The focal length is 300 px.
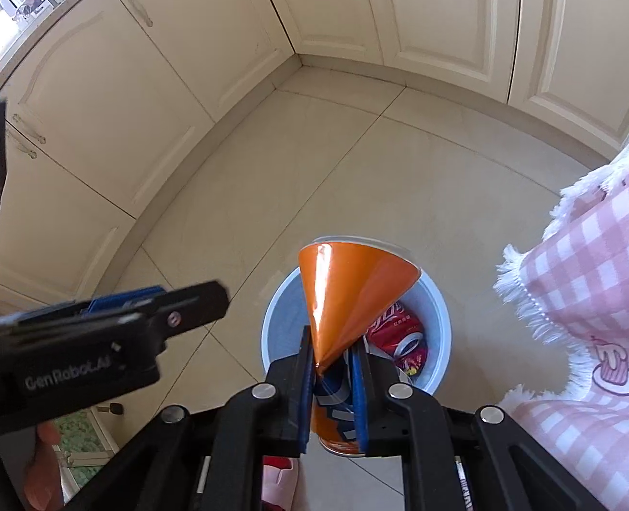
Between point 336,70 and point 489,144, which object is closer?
point 489,144

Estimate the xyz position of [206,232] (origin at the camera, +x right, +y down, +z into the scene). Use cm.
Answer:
(-32.1, -6.8, 84.5)

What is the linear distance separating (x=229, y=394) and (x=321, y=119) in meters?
0.831

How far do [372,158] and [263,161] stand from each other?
1.109 ft

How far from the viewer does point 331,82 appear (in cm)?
95.1

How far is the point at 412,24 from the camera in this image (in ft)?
1.901

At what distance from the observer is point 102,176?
0.707 meters

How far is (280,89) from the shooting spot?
102.3 centimetres

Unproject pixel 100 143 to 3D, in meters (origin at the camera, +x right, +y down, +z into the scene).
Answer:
(-0.619, -0.321, 0.646)

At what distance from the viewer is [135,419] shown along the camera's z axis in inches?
27.15

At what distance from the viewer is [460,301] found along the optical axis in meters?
0.557

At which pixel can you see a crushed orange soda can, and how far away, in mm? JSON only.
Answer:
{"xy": [354, 291], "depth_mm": 108}

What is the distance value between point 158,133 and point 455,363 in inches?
39.70

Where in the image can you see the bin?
(436, 329)

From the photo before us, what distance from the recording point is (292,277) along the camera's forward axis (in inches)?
16.00

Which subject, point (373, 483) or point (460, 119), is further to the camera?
point (460, 119)

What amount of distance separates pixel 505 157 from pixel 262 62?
34.33 inches

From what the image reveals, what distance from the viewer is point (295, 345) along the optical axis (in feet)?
1.440

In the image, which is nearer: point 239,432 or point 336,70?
point 239,432
